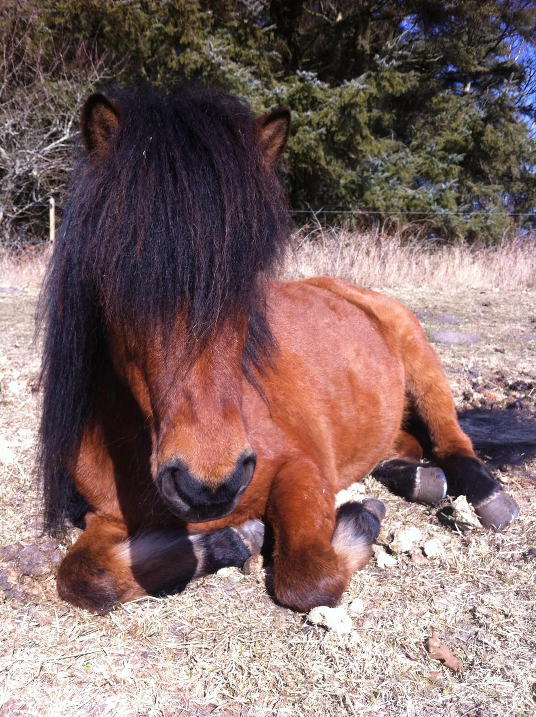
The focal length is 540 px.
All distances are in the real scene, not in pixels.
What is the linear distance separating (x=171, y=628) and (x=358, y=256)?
9.31m

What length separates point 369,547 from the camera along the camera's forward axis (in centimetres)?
216

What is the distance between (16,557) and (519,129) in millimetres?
19399

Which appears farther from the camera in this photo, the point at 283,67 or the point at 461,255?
the point at 283,67

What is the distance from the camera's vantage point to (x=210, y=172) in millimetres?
1655

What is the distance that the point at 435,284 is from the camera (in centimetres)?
1030

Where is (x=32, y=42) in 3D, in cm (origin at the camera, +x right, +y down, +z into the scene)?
(-591, -793, 1368)

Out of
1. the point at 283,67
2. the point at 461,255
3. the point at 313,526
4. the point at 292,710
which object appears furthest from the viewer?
the point at 283,67

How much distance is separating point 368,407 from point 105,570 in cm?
174

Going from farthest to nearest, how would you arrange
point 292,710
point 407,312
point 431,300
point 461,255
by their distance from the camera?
point 461,255 → point 431,300 → point 407,312 → point 292,710

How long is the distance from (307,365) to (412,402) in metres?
1.06

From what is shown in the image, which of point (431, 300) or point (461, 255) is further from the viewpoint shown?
point (461, 255)

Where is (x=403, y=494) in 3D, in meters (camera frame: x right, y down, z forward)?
(0.72, 0.72, 2.87)

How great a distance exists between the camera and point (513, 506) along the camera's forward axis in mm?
2543

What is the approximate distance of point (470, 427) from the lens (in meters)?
3.63

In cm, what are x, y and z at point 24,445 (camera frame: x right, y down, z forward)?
(-150, 54, 337)

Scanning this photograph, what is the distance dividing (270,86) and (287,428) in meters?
12.5

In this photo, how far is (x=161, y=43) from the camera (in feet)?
43.6

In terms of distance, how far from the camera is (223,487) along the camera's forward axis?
56.6 inches

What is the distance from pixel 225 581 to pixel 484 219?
15.4 metres

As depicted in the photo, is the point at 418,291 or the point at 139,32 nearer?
the point at 418,291

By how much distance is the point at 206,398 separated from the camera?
59.9 inches

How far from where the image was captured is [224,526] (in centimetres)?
217
